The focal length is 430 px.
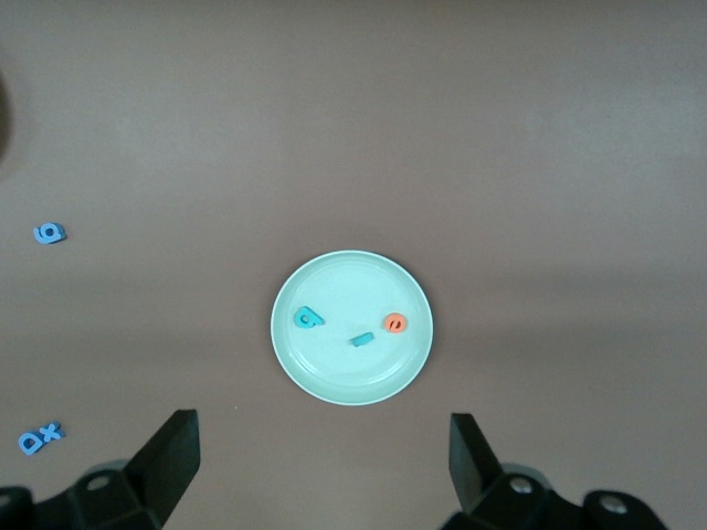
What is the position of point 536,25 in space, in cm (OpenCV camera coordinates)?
(20.3, -27.2, 47.8)

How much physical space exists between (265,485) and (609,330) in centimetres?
50.3

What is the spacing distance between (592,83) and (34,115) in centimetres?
66.7

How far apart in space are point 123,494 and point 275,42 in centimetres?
50.3

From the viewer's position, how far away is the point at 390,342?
1.789ft

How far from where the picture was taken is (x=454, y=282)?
1.748ft

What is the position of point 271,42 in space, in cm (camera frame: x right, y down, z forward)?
(-9.9, -26.1, 49.3)

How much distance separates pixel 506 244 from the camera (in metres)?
0.522

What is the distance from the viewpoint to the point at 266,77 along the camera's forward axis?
50.0 centimetres

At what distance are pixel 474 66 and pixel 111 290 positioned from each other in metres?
0.531

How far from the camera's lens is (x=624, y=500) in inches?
3.73

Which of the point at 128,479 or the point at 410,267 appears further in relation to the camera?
the point at 410,267

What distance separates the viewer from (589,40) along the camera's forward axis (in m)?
0.478

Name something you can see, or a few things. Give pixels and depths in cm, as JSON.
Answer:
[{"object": "green plate", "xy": [351, 381], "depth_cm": 55.4}]

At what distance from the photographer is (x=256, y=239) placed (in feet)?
1.754

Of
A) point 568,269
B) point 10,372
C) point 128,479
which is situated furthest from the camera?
point 10,372

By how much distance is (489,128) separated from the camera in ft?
1.637

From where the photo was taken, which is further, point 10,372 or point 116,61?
point 10,372
